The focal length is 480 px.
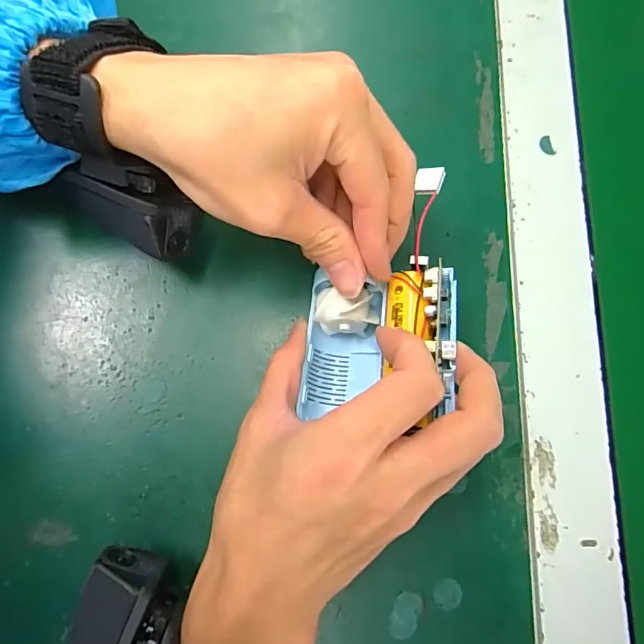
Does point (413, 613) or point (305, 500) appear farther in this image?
point (413, 613)

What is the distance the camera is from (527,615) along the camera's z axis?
8.76 inches

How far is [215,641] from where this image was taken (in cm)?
17.9

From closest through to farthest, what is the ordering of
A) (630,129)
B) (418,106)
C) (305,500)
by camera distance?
1. (305,500)
2. (418,106)
3. (630,129)

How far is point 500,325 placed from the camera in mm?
254

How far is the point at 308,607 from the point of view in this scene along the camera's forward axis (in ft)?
0.626

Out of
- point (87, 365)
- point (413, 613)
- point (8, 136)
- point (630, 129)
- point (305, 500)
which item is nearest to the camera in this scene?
point (305, 500)

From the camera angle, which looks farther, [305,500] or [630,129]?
[630,129]

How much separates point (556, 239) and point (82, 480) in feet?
0.908

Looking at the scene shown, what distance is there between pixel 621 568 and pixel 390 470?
0.142m

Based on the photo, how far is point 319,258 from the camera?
0.690 ft

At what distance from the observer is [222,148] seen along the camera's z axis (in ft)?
0.548

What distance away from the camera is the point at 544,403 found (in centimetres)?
24.2

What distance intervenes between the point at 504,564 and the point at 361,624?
0.073m

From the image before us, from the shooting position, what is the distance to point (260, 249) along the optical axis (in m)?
0.294

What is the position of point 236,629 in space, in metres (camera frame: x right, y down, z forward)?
(-0.032, 0.115, 0.180)

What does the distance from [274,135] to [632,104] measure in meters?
1.447

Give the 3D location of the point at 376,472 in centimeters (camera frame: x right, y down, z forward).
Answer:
(2.0, 5.4, 17.2)

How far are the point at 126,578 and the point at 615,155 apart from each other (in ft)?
5.068

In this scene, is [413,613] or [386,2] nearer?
[413,613]

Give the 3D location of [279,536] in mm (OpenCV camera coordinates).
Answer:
(-16, 78, 176)

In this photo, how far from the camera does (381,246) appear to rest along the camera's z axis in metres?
0.203

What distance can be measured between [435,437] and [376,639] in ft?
0.372
